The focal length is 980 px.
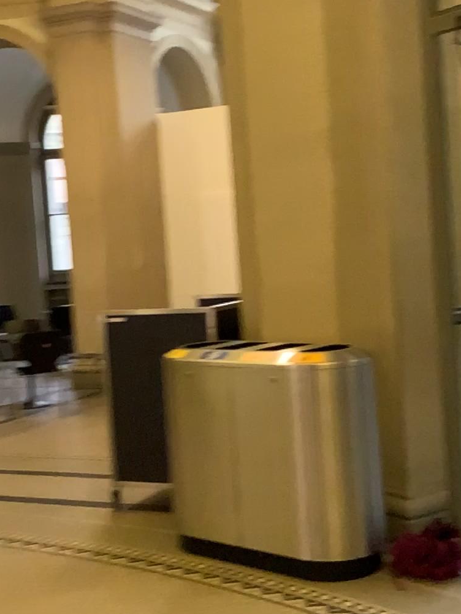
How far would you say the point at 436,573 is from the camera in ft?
13.8

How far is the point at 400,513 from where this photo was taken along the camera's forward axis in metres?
4.82

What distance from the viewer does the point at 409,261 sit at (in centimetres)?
475

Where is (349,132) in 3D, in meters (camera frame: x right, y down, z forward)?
(0.60, -0.88, 4.91)

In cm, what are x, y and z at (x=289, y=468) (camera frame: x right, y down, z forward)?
(27, 72, 441)

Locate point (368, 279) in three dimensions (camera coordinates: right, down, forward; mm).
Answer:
(698, -139, 4966)

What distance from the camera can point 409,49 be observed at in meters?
4.69

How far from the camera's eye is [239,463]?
4.64 meters

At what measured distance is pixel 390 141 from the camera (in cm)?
481

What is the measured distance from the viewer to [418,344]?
4.70 meters

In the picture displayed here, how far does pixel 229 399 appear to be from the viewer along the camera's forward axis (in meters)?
4.64

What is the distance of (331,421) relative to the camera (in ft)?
14.4
